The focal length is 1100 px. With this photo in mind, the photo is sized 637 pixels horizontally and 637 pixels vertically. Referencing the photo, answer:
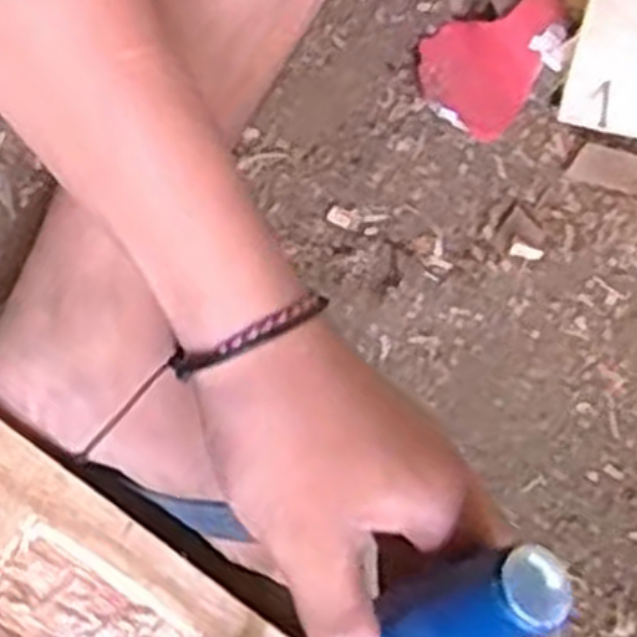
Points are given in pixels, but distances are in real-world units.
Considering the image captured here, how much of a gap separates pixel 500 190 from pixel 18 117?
1.307 ft

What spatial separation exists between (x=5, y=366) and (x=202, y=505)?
0.363 ft

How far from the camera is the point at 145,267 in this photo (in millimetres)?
318

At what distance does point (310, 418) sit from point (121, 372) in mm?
180

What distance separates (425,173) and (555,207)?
0.076 m

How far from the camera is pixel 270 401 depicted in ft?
1.057

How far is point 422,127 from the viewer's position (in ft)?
2.156

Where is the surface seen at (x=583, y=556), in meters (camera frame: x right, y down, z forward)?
(0.132, 0.119, 0.610)

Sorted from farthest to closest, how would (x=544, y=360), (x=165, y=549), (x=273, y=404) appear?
(x=544, y=360) > (x=165, y=549) > (x=273, y=404)

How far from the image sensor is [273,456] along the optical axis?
1.061 feet

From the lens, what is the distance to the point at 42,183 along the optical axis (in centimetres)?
61.3

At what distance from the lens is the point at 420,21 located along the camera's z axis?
0.673 meters

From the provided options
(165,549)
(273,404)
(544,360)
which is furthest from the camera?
(544,360)

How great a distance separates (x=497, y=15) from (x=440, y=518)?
16.27 inches

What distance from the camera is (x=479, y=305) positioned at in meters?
0.633

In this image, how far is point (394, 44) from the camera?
2.185 feet

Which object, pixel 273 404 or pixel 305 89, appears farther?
pixel 305 89

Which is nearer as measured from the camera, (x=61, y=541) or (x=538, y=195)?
(x=61, y=541)

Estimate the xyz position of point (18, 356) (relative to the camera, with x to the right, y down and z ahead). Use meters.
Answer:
(-0.139, 0.018, 0.502)

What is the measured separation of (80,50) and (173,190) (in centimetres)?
4.7

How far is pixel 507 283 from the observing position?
2.089ft

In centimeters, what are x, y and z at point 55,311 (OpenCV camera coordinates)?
(-11.8, -0.2, 48.6)
